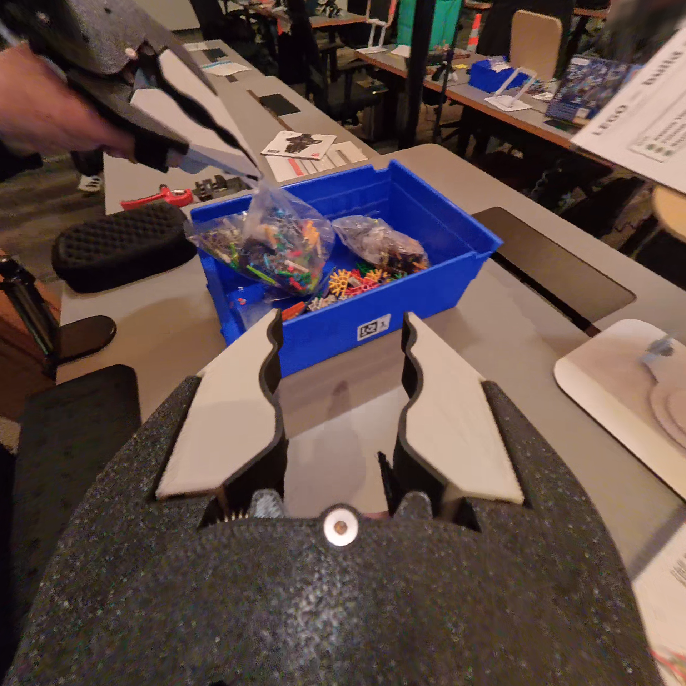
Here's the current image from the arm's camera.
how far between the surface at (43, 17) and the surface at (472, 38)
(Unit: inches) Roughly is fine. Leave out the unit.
186
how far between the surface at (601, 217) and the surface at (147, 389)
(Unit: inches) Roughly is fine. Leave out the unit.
89
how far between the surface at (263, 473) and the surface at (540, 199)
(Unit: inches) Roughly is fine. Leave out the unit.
87
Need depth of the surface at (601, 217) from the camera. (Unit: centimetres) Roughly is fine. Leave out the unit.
163
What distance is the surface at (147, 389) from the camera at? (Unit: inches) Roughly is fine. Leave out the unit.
13
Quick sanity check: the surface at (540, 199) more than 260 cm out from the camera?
no
